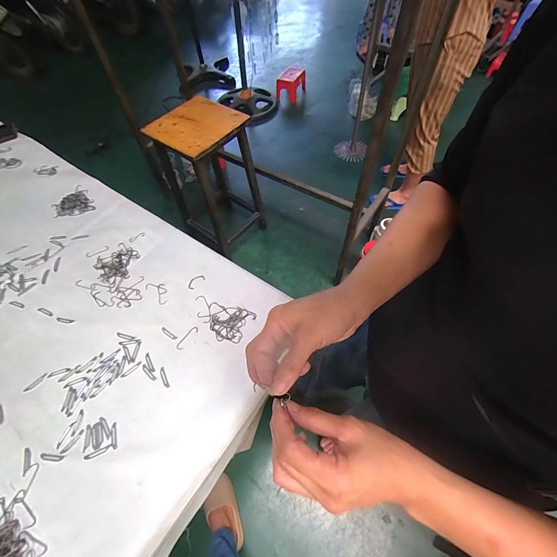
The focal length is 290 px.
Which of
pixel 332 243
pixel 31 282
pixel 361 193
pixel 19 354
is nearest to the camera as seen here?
pixel 19 354

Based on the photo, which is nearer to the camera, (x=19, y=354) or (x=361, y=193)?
(x=19, y=354)

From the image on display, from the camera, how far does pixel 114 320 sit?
1.575ft

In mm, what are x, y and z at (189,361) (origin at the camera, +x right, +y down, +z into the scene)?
(-136, 126, 440)

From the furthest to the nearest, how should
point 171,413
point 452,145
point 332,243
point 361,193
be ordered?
point 332,243 → point 361,193 → point 171,413 → point 452,145

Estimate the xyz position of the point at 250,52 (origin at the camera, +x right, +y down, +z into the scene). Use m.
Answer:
(-0.205, -1.658, 2.110)

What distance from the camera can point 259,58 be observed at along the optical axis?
7.518 feet

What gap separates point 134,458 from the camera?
374mm

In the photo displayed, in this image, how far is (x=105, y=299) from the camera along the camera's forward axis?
0.504 metres

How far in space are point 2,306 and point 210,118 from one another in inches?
35.94

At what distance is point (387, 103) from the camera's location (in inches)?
25.75

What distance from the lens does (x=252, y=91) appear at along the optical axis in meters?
2.249

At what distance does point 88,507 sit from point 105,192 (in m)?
0.579

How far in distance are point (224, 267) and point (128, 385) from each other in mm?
241

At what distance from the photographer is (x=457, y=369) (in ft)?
0.891

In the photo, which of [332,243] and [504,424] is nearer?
[504,424]

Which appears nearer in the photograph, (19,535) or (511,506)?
(511,506)

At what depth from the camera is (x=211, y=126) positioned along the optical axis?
1.070 m

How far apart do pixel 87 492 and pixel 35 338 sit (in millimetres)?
259

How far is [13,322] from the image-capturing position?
48.7 centimetres

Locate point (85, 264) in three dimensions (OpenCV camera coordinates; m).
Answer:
(-0.367, -0.027, 0.548)

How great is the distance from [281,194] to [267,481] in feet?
4.587

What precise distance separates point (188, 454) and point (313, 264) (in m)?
1.196
